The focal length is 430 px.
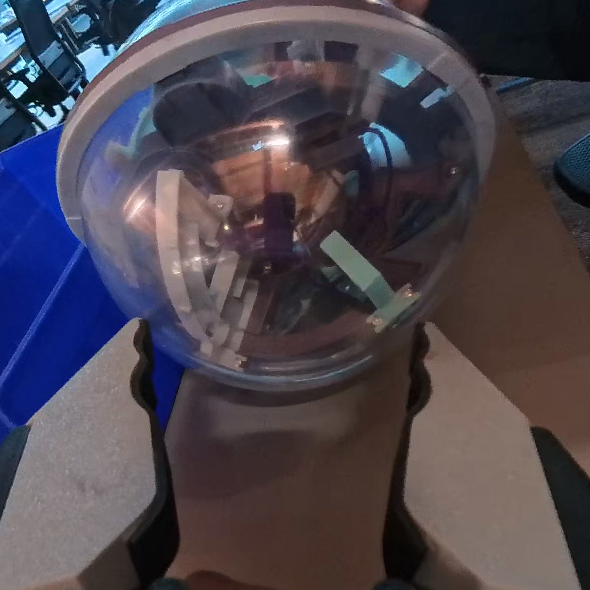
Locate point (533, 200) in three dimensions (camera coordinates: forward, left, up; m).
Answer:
(0.259, -0.136, 0.050)

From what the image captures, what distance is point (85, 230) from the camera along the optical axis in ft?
0.465

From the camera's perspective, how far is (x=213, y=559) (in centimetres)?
17.5

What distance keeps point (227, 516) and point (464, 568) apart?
155 millimetres

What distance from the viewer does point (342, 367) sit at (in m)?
0.146

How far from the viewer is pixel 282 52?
0.114m

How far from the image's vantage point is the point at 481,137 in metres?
0.126

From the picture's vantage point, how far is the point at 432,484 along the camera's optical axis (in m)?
0.072

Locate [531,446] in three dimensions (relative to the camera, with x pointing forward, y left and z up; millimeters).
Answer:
(81, -46, -30)

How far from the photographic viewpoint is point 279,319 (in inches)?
5.25

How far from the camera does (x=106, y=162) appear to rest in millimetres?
124

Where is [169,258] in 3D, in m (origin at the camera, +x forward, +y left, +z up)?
(0.123, 0.035, 0.009)

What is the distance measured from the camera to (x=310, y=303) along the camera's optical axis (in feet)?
0.435
